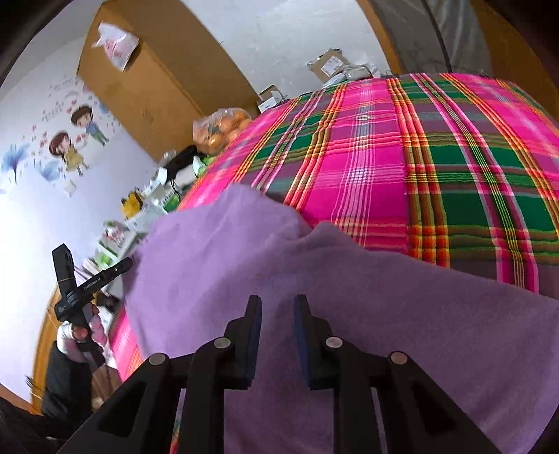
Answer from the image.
1. i need the depth for the bed @ (419, 157)
Answer in centimeters. Tell me briefly.
Looks like 16.9cm.
2. Check: the point at (350, 200) nearer than 10cm to camera? Return a boolean.
False
3. How far does the camera sit from the purple cloth @ (349, 314) (centimeters)? Answer in a sentence.
It's about 11.1cm away.
4. Distance of the point at (164, 319) from the lens (centimeters)? Tell me briefly.
21.2cm or so.
5. Determine the distance from the bed @ (419, 157) to the point at (102, 206). Answer in centimeters. Tell me briefly.
About 180.1cm.
6. Guess how far the point at (102, 206) is from the lens. Answer in centimeters. Tell me briefly.
Estimated at 121.2cm.
7. Assess if the point at (288, 173) is at a larger distance from the camera than the point at (178, 178). Return a boolean.
False
8. Say which is nearer to the lens: the point at (413, 229) or the point at (378, 95). Tell me briefly.
The point at (413, 229), it seems.
